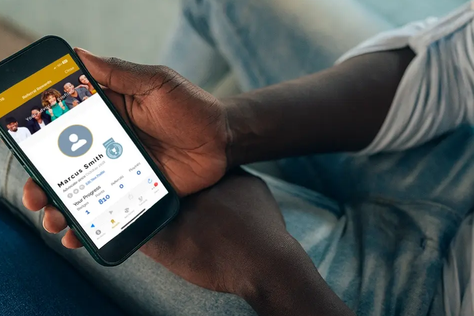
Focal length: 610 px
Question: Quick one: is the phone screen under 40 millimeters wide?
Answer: No

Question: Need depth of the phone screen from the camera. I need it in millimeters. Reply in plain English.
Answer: Roughly 416 millimeters.

